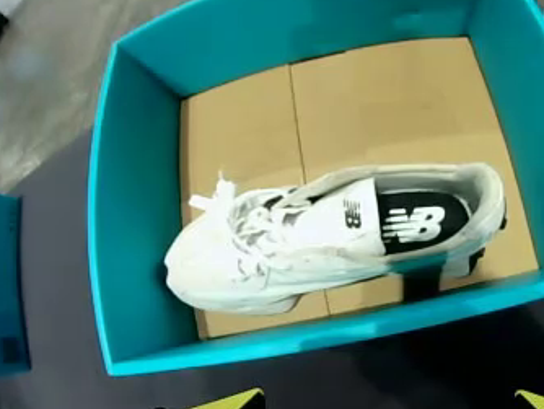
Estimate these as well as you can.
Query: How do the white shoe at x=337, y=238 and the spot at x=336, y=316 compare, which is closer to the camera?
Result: white shoe at x=337, y=238
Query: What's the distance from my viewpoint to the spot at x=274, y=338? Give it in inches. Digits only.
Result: 7.6
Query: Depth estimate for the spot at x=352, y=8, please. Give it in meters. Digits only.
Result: 0.302
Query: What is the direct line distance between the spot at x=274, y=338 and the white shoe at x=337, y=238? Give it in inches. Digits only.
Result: 2.9
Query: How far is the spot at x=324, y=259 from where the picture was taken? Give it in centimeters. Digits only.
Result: 20.4
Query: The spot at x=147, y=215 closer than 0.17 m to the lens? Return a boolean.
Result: False
